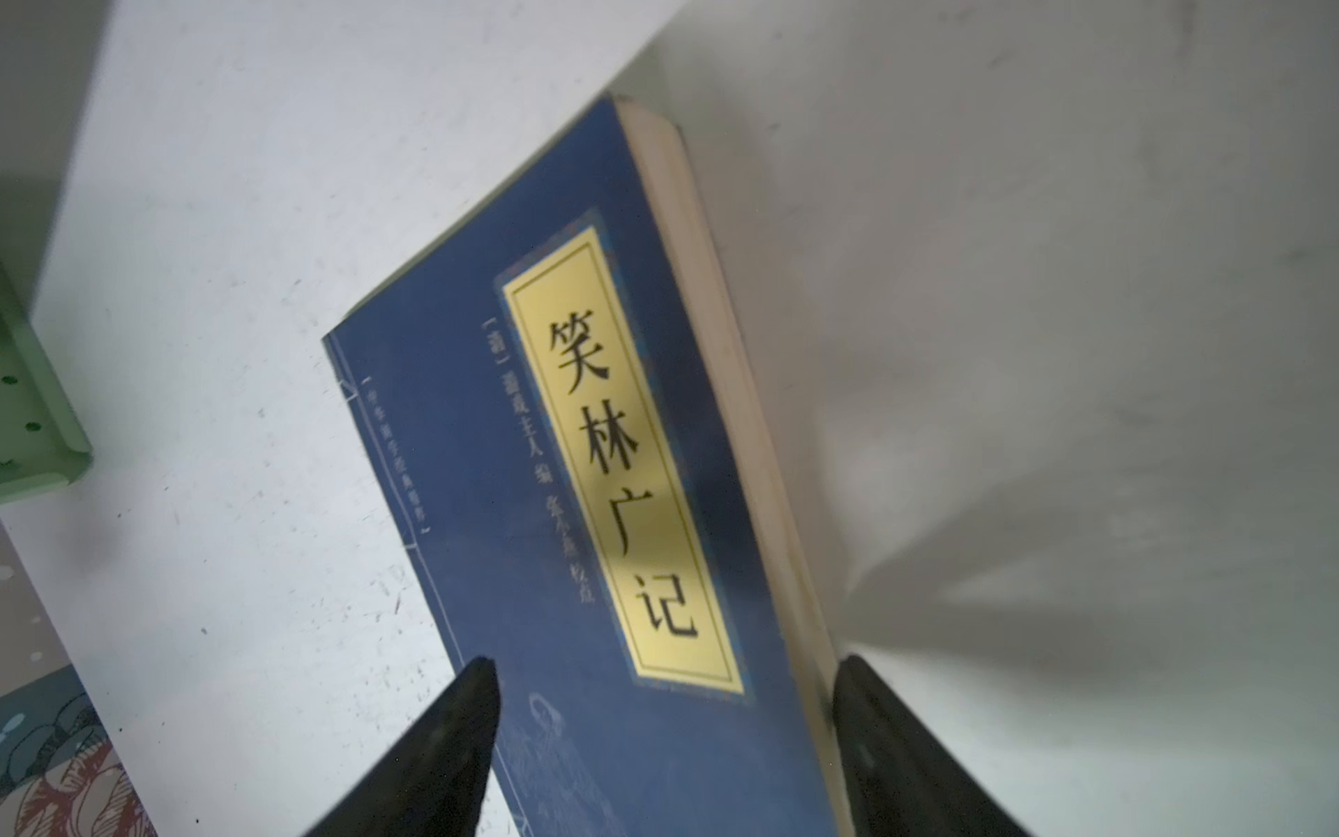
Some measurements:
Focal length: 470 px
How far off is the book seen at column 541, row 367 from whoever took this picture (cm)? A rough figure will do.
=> Around 10 centimetres.
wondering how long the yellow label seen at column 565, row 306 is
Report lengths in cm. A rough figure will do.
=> 9 centimetres.
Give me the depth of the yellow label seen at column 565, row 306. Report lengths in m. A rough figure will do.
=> Its depth is about 0.09 metres.
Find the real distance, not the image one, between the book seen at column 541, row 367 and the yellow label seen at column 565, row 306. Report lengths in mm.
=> Around 15 millimetres, point to point.
